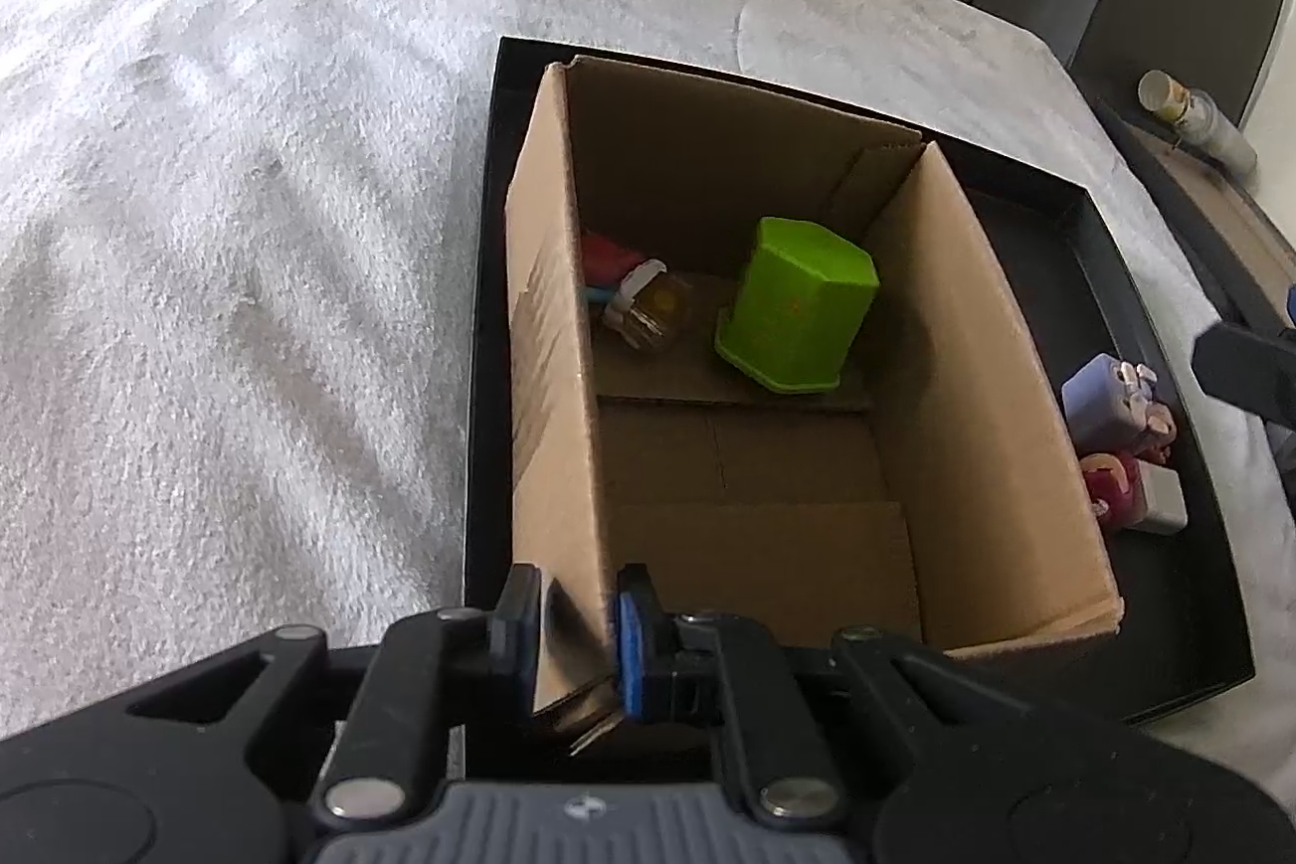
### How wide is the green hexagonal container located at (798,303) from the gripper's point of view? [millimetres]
46 millimetres

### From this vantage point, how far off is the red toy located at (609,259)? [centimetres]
26.4 centimetres

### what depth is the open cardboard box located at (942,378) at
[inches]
9.3 inches

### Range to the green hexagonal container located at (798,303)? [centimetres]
24.8 centimetres

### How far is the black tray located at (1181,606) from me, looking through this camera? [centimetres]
29.4 centimetres

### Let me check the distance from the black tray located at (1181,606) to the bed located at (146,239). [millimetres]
542 millimetres

